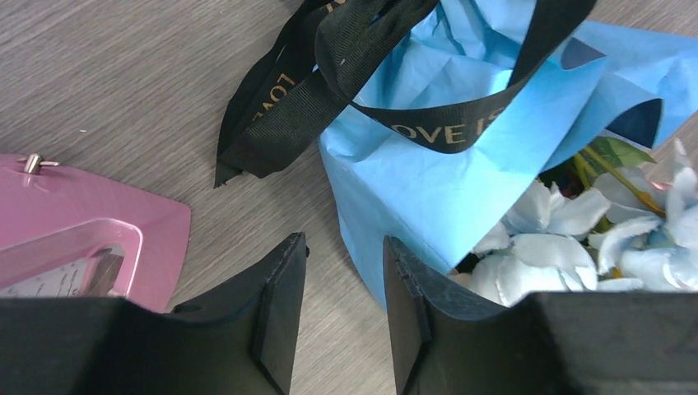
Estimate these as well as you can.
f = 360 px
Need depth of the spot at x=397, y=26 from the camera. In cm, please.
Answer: 15.5 cm
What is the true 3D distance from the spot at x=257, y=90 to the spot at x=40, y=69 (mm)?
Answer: 119 mm
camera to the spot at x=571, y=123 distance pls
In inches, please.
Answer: 5.6 in
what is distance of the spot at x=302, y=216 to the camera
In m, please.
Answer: 0.234 m
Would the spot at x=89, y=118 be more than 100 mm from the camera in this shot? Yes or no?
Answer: Yes
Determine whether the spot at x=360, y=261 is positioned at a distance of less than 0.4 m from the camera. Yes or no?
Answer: Yes
